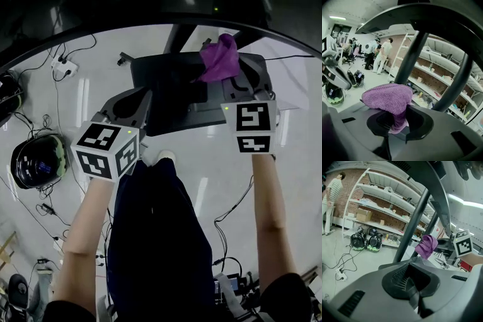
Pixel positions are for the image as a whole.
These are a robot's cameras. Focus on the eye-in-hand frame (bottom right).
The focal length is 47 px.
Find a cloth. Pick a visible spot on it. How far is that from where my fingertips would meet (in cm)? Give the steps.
Where the fingertips would meet: at (411, 262), depth: about 11.0 cm
Cloth: at (426, 246), depth: about 19.7 cm
Forward = object depth - fingertip depth = 19.7 - 11.0 = 8.7 cm
Right of the fingertips: about 7.3 cm
Down from the fingertips: about -2.8 cm
Distance = sqrt(forward^2 + right^2 + down^2) = sqrt(8.7^2 + 7.3^2 + (-2.8)^2) = 11.7 cm
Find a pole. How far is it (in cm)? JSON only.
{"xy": [414, 224], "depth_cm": 23.3}
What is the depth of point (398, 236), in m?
2.038
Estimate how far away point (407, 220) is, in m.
1.279
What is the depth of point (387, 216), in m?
1.572
